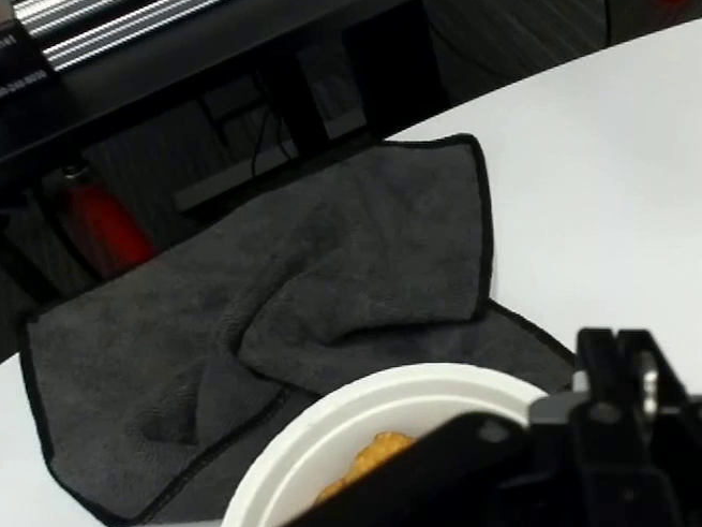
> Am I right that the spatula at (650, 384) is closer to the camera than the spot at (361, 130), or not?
yes
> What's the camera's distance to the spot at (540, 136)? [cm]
approx. 48.1 cm
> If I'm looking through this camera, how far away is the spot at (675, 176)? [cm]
approx. 43.1 cm
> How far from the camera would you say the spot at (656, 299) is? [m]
approx. 0.384 m
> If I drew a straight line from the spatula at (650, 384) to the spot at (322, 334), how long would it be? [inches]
approx. 11.0 in
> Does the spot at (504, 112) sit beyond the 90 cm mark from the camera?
no
